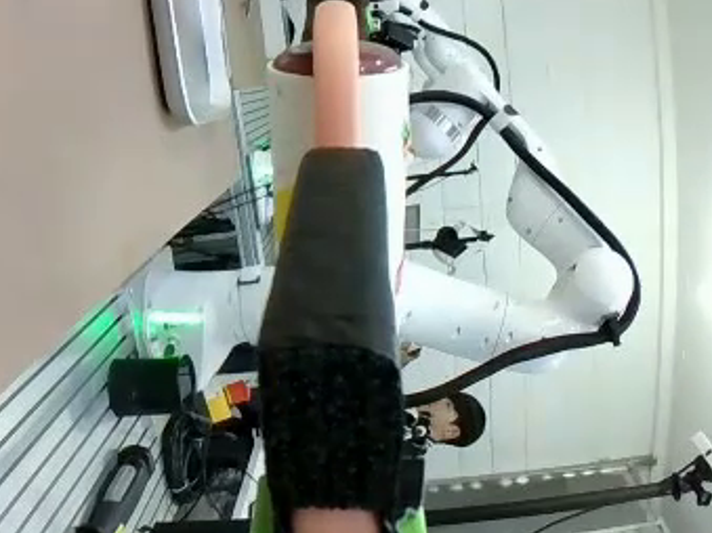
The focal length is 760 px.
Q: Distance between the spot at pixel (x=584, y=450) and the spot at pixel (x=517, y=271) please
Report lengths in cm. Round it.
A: 125
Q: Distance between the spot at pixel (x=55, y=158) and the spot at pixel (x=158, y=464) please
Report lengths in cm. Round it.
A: 69
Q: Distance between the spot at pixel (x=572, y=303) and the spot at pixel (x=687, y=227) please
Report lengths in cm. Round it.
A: 311
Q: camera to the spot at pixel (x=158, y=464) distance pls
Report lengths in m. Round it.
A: 1.10
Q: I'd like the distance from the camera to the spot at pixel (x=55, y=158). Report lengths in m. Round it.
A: 0.53
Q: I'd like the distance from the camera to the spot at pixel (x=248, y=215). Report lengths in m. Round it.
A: 2.28
